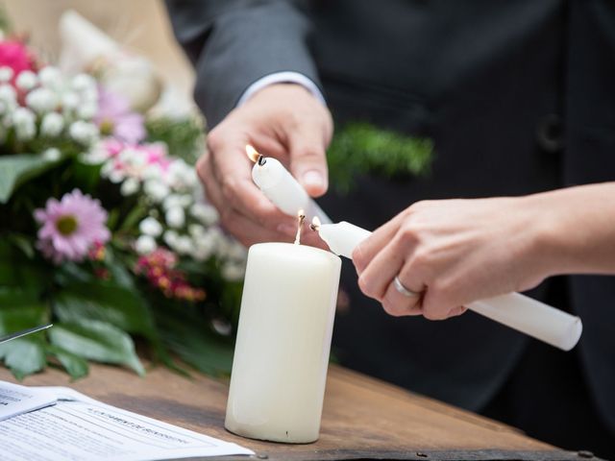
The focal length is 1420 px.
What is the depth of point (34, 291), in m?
1.054
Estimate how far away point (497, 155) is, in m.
1.260
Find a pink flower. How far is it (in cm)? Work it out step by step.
Pixel: (71, 227)
Edge pixels: (38, 249), (100, 206)
Span in the image = sqrt((100 - 38)^2 + (249 - 206)^2) = 75 px
Physical span: about 5.6 cm
Depth = focal length * physical span / span in the image = 1420 * 5.6 / 75 = 106.0 cm
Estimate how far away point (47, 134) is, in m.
1.124
